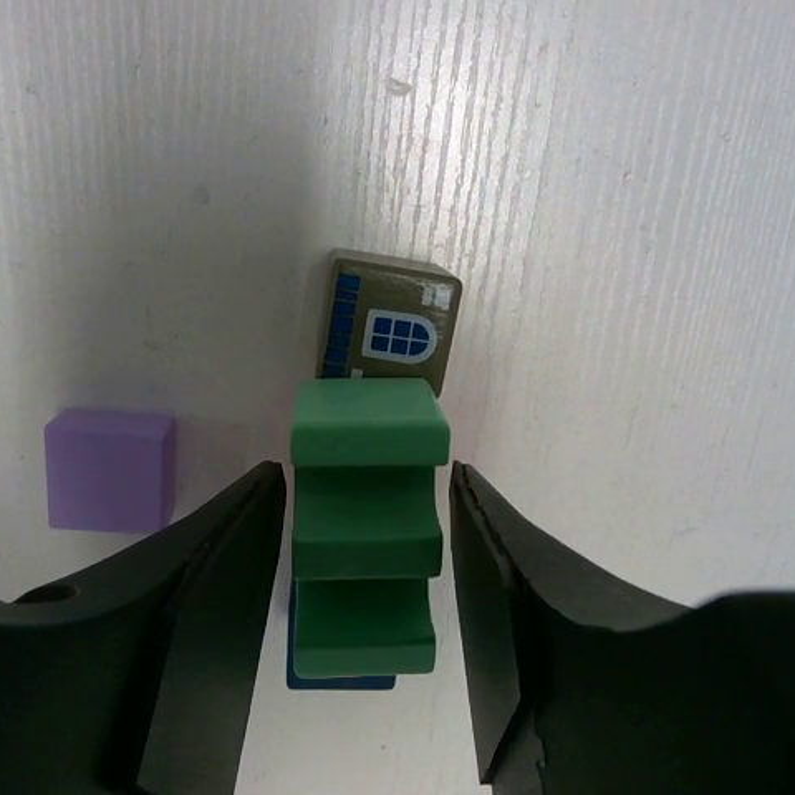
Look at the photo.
**Question:** 20 millimetres wide hole, the purple block at 111,459 pass or not
Return a boolean.
**Answer:** False

**Question:** Check whether the width of the green block at 350,421 is under 14 millimetres. Return a boolean.
**Answer:** False

**Question:** Camera distance of the purple block at 111,459? A rough figure will do. Say it as you would aloud.
**Answer:** One hundred sixty-six millimetres.

**Question:** Estimate the camera's range to the green block at 350,421. A rough figure will do. Say it as you would aloud.
**Answer:** One hundred twenty-three millimetres.

